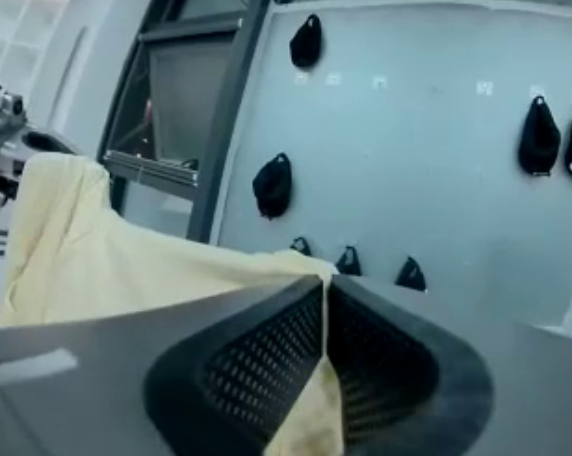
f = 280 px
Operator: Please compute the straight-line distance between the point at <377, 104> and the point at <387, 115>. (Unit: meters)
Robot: ~0.058 m
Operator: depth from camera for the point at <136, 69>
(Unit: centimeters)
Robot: ~147.7 cm
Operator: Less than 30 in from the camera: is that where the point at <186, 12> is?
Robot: no
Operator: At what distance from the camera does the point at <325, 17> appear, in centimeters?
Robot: ~98.3 cm
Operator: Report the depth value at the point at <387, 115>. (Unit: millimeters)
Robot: ~910 mm
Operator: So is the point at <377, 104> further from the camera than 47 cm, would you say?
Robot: yes
